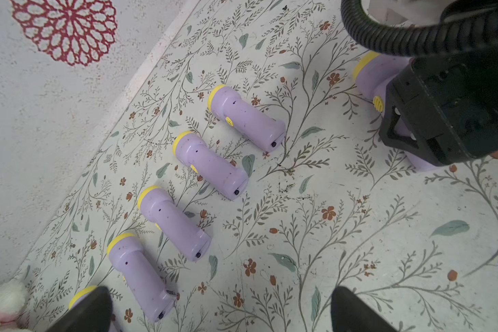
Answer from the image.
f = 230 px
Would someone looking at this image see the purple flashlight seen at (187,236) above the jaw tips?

Yes.

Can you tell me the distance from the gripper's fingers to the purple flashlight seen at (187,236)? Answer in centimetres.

Around 20.2 centimetres to the purple flashlight seen at (187,236).

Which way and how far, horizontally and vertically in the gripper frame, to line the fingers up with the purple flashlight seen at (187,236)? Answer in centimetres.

Aligning the claw with the purple flashlight seen at (187,236) in the end effector's frame takes 4.8 centimetres left and 11.4 centimetres down.

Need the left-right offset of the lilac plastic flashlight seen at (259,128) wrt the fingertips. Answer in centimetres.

For the lilac plastic flashlight seen at (259,128): 4.3 centimetres right.

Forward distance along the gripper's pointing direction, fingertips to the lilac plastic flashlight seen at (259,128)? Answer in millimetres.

215 millimetres ahead.

